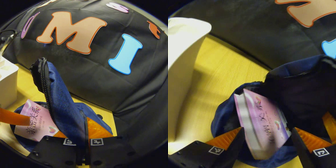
Input: camera to the wooden table seen at [221, 77] distance pls
Answer in cm. Tell me briefly.
Output: About 33.3 cm from the camera.
Input: Find the distance between the surface at [290, 29] and the camera. Answer in cm. Tell me briefly.
Output: Somewhere near 28.7 cm.
Input: Camera distance of the surface at [258, 65], in cm? Tell me briefly.
Output: Depth: 49.1 cm.
